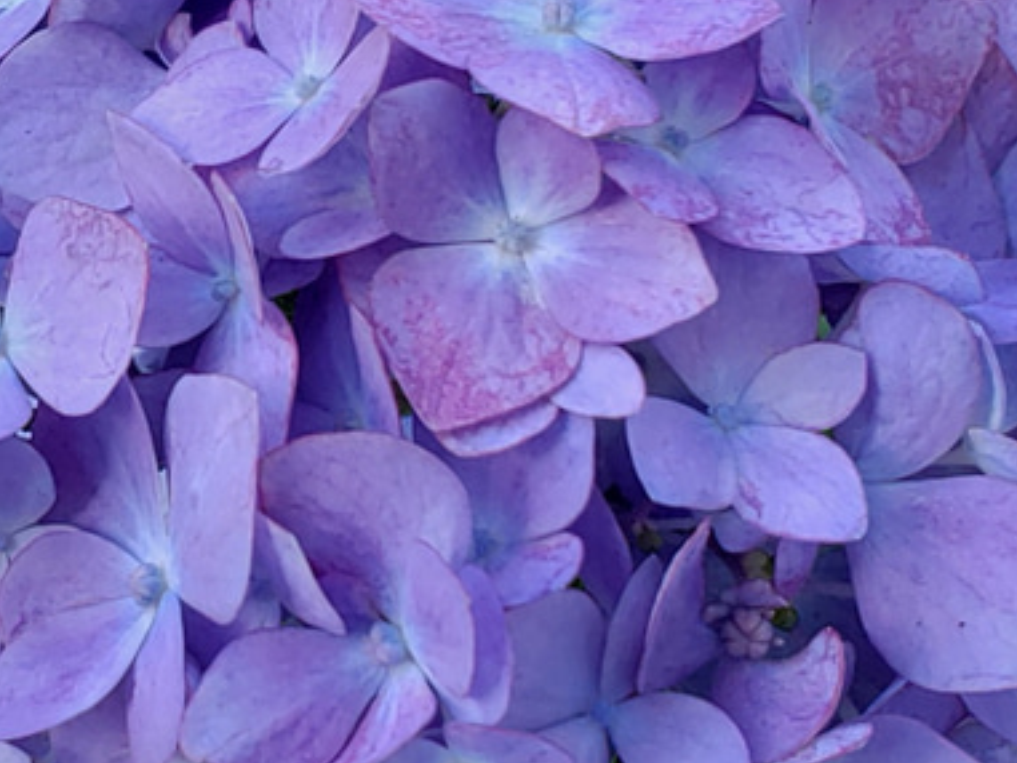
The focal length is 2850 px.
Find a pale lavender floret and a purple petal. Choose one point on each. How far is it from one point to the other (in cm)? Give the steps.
Pale lavender floret: pixel (756, 409), depth ≈ 32.1 cm
Purple petal: pixel (212, 489), depth ≈ 30.0 cm
Offset across the image ≈ 6.1 cm
Depth offset = 32.1 − 30.0 = 2.1 cm
Total distance = √(offset across the image² + depth offset²) = √(6.1² + 2.1²) = 6.5 cm
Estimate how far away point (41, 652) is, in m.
0.312
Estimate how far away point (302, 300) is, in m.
0.328
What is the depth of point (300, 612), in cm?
30.2
